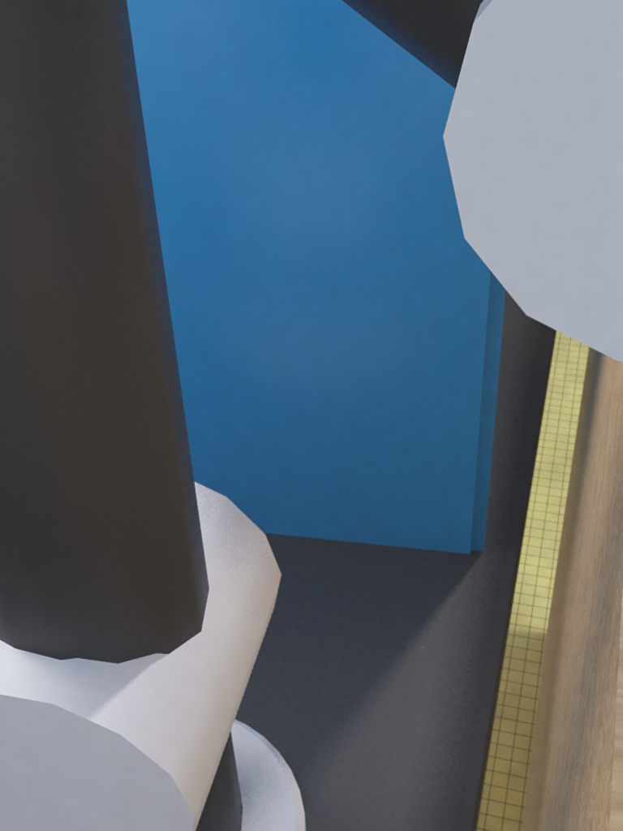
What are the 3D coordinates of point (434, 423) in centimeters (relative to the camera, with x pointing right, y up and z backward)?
(7.2, -0.4, -60.0)

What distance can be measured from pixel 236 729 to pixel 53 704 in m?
0.209

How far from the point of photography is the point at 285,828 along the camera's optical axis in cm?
47.9

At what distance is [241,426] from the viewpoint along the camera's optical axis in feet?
2.064

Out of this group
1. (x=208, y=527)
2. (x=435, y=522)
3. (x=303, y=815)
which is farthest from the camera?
(x=435, y=522)

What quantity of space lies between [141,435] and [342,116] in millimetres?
250

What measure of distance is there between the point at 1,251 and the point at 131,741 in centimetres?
16.9

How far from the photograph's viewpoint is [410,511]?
2.122 feet

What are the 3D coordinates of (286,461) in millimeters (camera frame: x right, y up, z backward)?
(-15, -29, -640)

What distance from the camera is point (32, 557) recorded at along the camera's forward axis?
0.313 meters

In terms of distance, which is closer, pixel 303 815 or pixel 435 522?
pixel 303 815

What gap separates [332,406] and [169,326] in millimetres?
300

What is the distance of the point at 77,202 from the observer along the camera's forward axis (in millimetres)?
252

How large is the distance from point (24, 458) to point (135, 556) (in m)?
0.055

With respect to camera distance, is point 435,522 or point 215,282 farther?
point 435,522

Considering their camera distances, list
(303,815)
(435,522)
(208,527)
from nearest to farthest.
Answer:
1. (208,527)
2. (303,815)
3. (435,522)

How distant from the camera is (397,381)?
23.06 inches

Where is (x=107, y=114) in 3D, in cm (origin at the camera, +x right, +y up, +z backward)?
(-5.0, 7.3, -25.1)

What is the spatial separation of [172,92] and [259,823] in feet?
1.158

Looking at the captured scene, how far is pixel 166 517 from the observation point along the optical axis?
0.331m

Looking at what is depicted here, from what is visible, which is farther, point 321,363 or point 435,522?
point 435,522

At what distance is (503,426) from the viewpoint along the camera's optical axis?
2.493 ft

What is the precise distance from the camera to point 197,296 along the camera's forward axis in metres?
0.576
